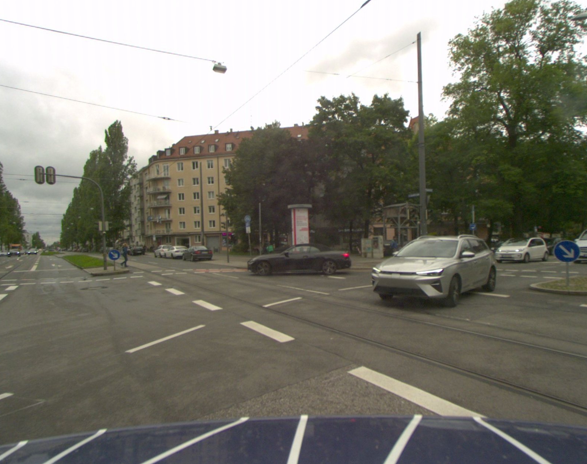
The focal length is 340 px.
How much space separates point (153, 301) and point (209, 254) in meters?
20.0

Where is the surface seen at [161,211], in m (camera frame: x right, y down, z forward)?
(-25.54, -3.93, 66.41)

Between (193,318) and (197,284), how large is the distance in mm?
5676

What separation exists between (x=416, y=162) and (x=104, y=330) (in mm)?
32144

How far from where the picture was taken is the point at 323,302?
837cm

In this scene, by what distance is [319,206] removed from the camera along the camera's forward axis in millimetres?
27155

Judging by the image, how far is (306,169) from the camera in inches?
1157

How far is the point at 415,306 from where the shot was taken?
7.45m

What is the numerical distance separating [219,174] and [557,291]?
60493 millimetres

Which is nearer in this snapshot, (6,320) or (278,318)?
(278,318)

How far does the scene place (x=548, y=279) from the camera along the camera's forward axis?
37.1 feet

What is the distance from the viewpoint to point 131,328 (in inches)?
266

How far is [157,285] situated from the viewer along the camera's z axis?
13.2m

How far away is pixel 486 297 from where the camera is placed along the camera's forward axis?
834cm

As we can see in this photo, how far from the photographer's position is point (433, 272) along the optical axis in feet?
23.1

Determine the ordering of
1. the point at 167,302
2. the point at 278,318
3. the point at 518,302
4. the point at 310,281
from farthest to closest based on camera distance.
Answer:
the point at 310,281, the point at 167,302, the point at 518,302, the point at 278,318

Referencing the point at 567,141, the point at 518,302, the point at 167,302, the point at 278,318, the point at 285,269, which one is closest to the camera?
the point at 278,318

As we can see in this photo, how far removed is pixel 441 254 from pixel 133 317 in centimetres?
797

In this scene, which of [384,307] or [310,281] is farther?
[310,281]

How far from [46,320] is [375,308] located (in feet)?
24.6

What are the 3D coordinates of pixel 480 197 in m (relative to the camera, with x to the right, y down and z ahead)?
(18.15, -3.26, 32.17)

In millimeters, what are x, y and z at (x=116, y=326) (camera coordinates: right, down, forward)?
(-3654, 1956, 7002)

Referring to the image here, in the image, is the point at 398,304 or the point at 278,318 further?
the point at 398,304
